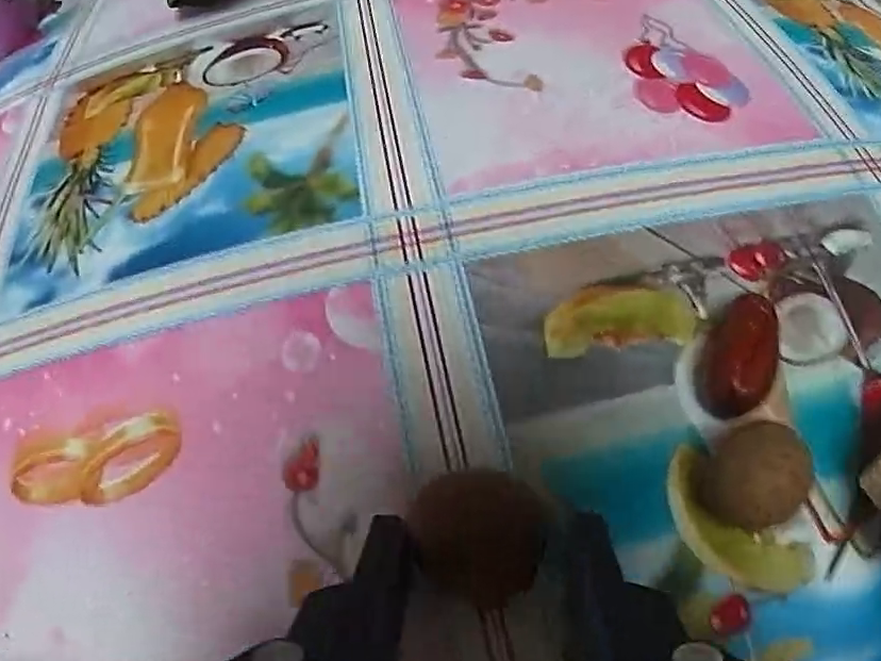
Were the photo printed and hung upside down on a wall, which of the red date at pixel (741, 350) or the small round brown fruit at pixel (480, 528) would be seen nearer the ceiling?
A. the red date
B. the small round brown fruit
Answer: B. the small round brown fruit
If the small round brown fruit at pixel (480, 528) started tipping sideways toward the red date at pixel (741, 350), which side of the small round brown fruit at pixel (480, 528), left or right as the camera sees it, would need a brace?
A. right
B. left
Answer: A. right
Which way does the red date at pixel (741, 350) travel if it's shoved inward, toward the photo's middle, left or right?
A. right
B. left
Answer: B. left
